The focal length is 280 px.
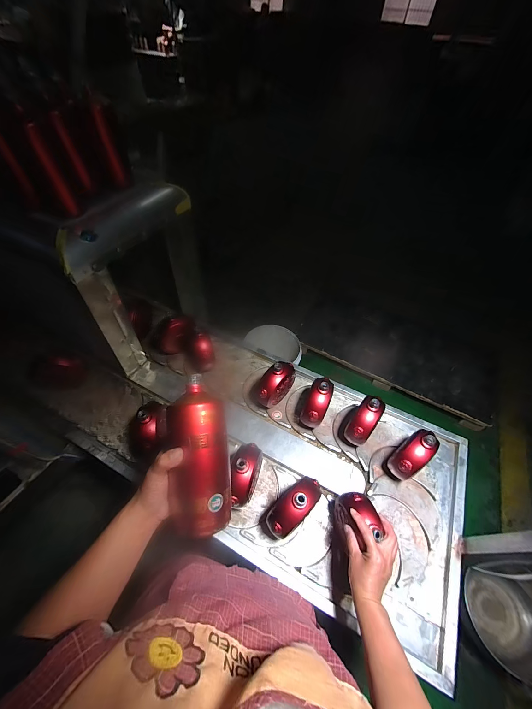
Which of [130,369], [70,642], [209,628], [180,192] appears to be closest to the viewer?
[70,642]

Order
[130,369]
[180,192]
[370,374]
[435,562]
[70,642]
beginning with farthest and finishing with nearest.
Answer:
[370,374] → [130,369] → [180,192] → [435,562] → [70,642]

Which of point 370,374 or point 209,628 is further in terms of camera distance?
point 370,374

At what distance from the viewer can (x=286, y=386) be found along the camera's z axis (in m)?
0.81

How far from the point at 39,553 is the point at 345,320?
189.9cm

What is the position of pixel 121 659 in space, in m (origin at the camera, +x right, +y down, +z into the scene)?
(-0.105, 0.222, 0.201)

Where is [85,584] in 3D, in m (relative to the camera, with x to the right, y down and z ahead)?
(-0.214, 0.272, 0.327)

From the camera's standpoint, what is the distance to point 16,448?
23.98 inches

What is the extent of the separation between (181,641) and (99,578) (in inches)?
6.26

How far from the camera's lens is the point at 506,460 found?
1.56 metres

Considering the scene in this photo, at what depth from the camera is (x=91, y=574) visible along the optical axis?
0.33m

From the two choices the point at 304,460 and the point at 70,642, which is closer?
the point at 70,642

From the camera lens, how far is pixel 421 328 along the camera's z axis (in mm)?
1646

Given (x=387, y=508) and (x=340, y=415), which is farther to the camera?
(x=340, y=415)

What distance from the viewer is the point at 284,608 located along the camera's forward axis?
1.336 ft

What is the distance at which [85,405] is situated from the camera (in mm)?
813

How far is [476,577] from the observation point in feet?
3.60

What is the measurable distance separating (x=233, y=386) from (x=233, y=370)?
59 millimetres

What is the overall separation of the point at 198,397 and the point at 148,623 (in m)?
0.23

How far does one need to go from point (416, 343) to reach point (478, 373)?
1.186 ft

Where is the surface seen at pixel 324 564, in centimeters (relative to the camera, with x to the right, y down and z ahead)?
(13.0, 46.6, 61.3)

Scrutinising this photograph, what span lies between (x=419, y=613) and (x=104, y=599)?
614 mm

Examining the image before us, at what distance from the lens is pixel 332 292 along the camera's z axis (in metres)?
1.83
